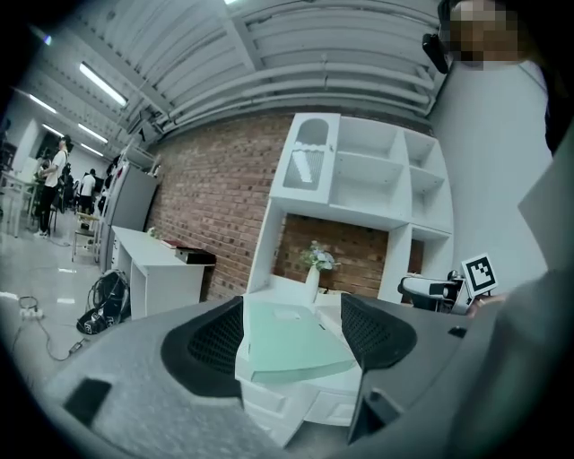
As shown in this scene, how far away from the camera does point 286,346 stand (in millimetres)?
263

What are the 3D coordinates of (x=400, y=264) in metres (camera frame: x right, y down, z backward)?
(0.520, 0.169, -0.537)

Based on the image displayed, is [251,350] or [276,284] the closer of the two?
[251,350]

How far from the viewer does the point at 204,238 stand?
112.1 centimetres

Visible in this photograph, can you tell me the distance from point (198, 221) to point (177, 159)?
132.0 cm

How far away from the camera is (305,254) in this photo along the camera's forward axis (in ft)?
2.42

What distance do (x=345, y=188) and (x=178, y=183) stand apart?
192.9 centimetres

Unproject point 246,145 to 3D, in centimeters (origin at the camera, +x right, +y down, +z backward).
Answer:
(-46.6, -86.3, -122.7)

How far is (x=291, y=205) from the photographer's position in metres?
0.75

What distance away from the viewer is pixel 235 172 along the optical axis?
3.873ft

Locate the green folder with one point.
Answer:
(291, 345)

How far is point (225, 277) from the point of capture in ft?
3.28

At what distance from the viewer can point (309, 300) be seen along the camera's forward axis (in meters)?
0.68

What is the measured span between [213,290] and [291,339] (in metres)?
0.99

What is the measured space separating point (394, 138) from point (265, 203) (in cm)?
105.1

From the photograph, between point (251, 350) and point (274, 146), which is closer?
point (251, 350)

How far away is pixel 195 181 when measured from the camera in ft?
4.28

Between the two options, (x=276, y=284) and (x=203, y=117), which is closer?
(x=276, y=284)
